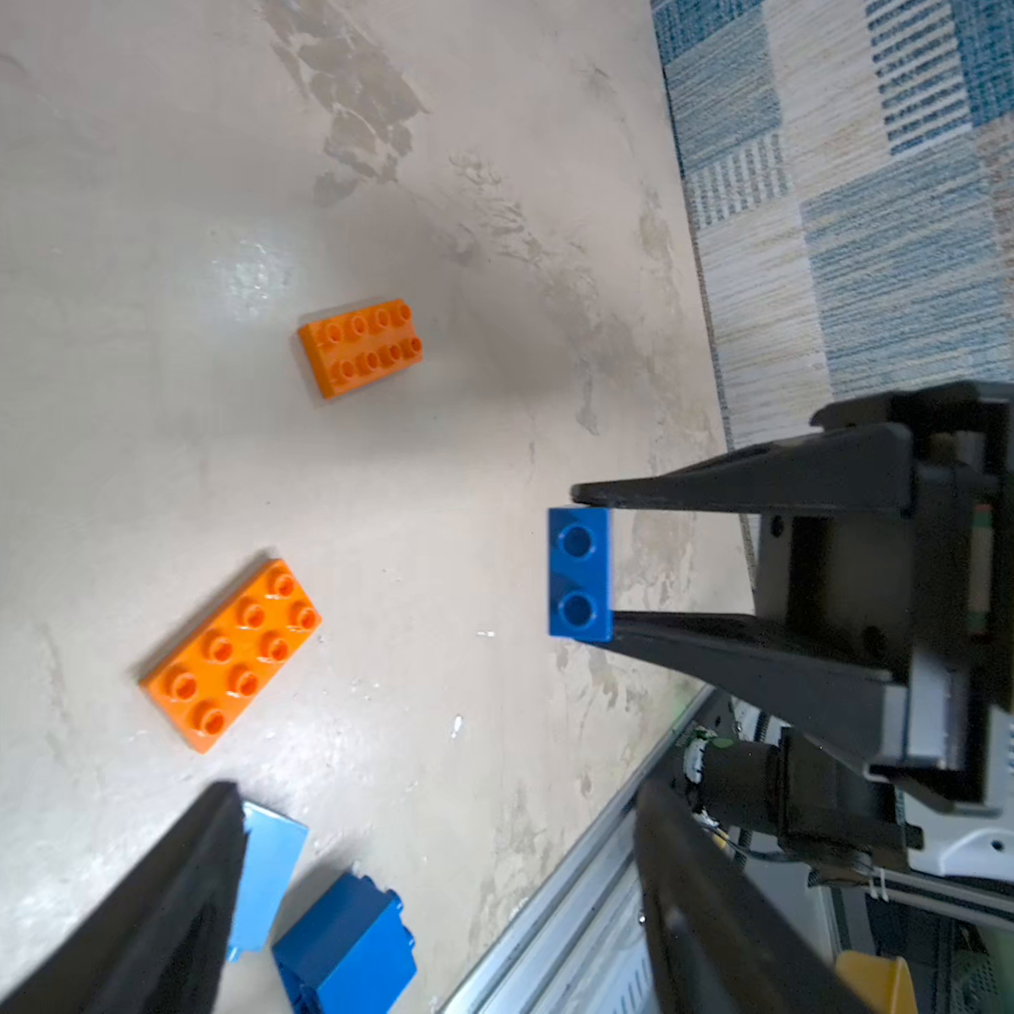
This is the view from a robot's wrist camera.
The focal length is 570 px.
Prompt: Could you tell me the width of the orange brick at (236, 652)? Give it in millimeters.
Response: About 30 millimeters across.

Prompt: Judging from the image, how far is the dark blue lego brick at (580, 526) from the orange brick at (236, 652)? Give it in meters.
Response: About 0.131 meters apart.

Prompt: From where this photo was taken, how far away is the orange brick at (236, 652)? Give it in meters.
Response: It's about 0.206 meters away.

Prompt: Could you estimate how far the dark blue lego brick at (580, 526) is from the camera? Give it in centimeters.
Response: Roughly 15.4 centimeters.

